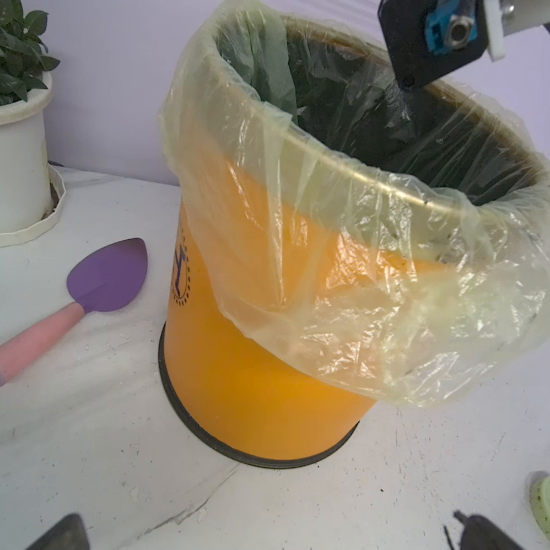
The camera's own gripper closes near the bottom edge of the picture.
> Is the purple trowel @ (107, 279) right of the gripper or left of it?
left
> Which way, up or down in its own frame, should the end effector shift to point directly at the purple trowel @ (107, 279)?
down
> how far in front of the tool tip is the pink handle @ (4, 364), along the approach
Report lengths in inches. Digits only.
7.3
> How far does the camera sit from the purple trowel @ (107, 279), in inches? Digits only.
15.9
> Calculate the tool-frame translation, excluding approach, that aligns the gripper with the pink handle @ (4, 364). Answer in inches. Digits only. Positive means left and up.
[8.6, -2.7]
